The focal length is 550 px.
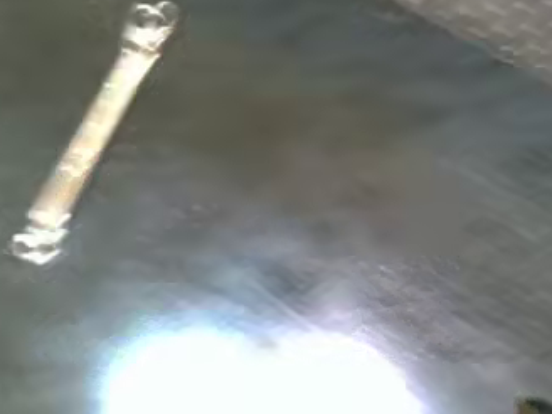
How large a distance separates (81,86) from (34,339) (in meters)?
0.183

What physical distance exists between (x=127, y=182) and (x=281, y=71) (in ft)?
0.441

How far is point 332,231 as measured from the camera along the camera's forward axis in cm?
38.5

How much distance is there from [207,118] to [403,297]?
7.28 inches

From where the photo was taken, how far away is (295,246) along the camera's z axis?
1.257 feet

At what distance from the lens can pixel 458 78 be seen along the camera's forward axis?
0.398 meters

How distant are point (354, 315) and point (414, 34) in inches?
7.95

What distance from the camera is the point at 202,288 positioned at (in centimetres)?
37.7

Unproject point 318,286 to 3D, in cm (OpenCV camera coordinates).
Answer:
(2.9, 5.6, 38.2)

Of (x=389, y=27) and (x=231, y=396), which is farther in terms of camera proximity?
(x=389, y=27)

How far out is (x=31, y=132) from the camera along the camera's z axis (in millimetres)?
381

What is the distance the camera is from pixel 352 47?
395 millimetres

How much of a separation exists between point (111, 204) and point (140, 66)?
0.100 meters

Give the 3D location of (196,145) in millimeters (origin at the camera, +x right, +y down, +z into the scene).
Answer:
(-57, -43, 385)

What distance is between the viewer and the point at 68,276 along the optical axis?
1.227ft

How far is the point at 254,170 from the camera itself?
1.265 feet

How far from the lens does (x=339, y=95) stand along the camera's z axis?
0.392 metres

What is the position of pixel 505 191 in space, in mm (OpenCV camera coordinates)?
(159, -11, 393)

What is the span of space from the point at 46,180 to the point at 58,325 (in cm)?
10.3
